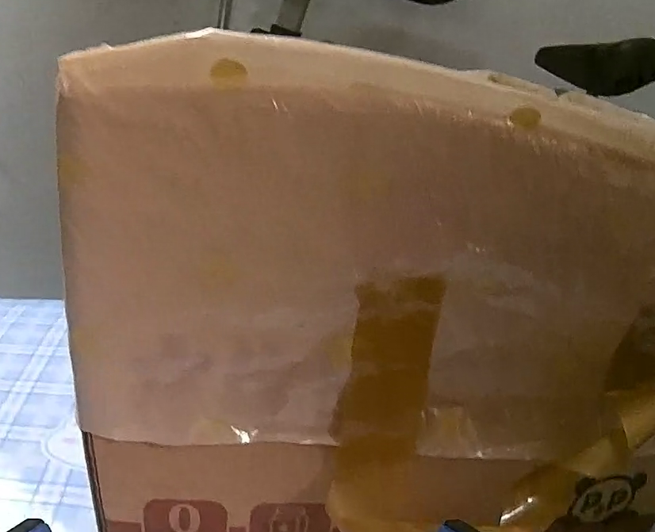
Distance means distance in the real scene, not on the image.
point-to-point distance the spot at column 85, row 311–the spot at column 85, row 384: 0.033 meters
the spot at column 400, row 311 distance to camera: 0.212 meters
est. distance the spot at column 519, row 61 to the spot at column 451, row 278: 1.242 meters
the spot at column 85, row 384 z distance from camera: 0.221 meters
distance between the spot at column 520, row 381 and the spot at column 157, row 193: 0.153 meters
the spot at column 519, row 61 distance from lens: 1.275 meters
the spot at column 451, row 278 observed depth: 0.208 meters
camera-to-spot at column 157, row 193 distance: 0.194 meters
